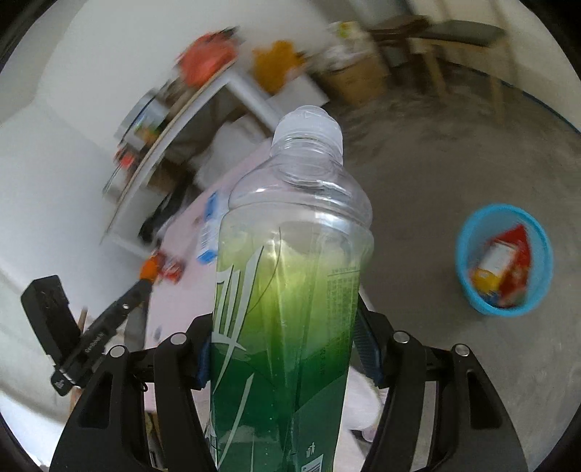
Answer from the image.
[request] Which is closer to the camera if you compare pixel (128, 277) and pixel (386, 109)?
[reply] pixel (386, 109)
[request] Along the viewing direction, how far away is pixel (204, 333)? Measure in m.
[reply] 0.081
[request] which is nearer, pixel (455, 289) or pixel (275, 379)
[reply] pixel (275, 379)
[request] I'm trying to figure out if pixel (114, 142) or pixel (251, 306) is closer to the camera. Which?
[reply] pixel (251, 306)
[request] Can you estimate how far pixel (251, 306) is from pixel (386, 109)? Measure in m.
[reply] 1.386
